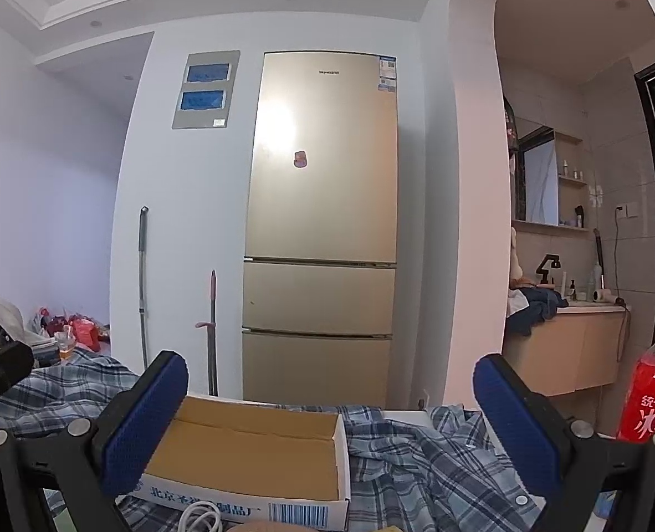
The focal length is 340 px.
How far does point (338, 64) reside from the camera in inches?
45.29

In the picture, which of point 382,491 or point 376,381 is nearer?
point 382,491

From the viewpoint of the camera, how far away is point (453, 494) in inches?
9.78

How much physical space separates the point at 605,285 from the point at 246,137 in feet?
7.394

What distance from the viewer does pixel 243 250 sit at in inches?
65.74

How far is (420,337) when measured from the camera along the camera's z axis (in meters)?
1.616

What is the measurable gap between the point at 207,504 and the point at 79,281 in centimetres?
348.8

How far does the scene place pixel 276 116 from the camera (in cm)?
115.3

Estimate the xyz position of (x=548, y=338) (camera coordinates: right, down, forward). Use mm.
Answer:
(943, 316, 1215)

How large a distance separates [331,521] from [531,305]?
1.289 metres

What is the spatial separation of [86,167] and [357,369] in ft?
10.775

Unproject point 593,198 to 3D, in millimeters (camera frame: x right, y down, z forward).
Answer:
(1694, -417, 1648)

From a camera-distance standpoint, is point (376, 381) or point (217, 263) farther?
point (217, 263)

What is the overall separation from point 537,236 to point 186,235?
1.911 metres

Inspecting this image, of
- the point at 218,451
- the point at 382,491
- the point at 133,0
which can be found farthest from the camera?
the point at 133,0

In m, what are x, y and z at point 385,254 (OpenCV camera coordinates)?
(0.201, -0.039, 1.162)

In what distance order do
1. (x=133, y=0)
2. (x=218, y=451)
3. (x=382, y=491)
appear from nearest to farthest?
(x=382, y=491), (x=218, y=451), (x=133, y=0)

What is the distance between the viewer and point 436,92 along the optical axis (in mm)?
1460

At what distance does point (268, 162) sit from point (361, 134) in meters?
0.345

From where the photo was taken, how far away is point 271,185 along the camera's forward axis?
1.156 m

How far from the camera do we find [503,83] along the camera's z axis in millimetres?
1655

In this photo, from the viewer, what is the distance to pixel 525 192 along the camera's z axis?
183.9cm

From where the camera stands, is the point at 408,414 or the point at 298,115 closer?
the point at 408,414
